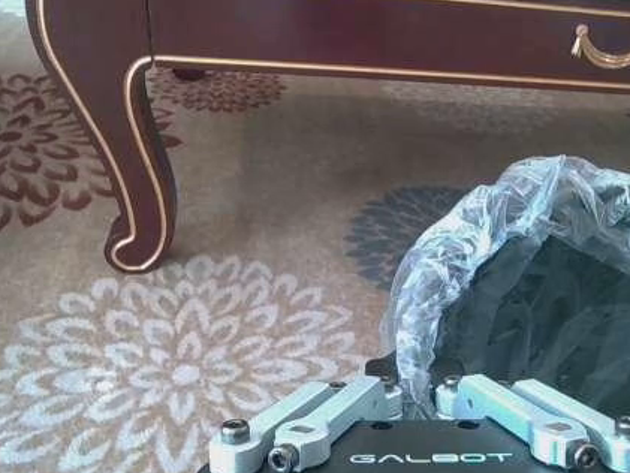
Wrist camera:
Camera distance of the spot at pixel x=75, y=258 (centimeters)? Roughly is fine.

approximately 86 cm

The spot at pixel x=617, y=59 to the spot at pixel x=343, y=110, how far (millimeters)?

approximately 697 mm

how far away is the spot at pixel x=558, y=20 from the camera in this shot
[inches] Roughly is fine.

approximately 26 in

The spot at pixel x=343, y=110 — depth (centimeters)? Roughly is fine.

approximately 131 cm

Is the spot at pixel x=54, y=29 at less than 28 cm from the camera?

no

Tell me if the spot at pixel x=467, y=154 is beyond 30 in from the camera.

yes

